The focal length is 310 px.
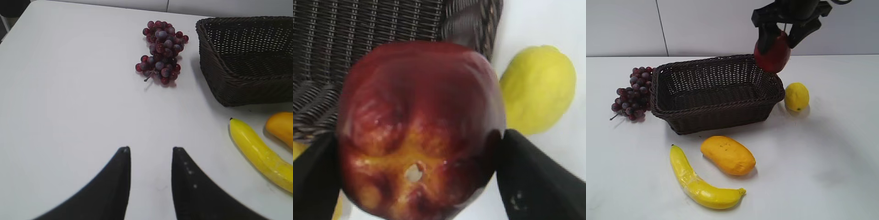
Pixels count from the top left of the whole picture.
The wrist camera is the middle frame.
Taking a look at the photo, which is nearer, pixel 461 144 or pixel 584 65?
pixel 461 144

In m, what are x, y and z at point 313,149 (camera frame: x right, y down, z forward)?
(-0.041, 0.013, 0.100)

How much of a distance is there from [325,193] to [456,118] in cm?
4.8

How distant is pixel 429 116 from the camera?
0.091 meters

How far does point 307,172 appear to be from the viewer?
8.7cm

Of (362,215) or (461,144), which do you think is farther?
(362,215)

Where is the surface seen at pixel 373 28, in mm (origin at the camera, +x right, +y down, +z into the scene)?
(-64, -78, 289)

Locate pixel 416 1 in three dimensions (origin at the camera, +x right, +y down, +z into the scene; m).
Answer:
(-0.021, -0.102, 0.284)

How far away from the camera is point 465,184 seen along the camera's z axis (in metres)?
0.097

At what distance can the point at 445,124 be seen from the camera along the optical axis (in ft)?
0.300

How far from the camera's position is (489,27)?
20.1cm

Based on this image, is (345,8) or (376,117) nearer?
(376,117)

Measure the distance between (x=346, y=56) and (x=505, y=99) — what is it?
0.513ft

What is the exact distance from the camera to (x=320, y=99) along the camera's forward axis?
264mm

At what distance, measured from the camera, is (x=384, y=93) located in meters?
0.092

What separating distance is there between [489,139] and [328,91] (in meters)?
0.218

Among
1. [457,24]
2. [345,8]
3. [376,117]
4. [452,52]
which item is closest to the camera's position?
[376,117]

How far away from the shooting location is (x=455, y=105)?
0.095 metres

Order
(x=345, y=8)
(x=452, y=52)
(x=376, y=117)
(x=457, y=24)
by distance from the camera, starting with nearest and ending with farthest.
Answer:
(x=376, y=117), (x=452, y=52), (x=457, y=24), (x=345, y=8)

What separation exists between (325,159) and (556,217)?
6.8 centimetres

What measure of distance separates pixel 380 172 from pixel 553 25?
0.815 ft

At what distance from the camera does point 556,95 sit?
0.245 meters
